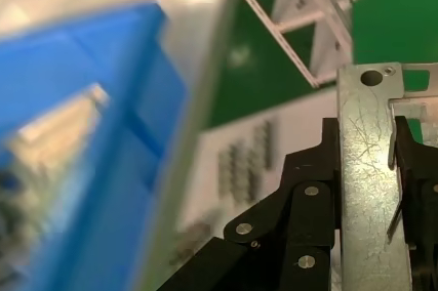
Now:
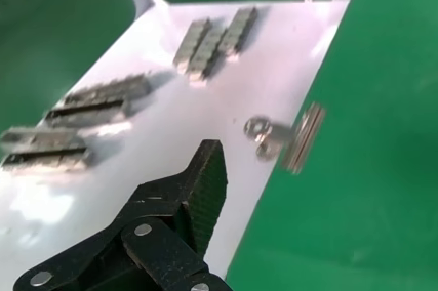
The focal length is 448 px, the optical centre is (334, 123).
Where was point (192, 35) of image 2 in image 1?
[223, 166]
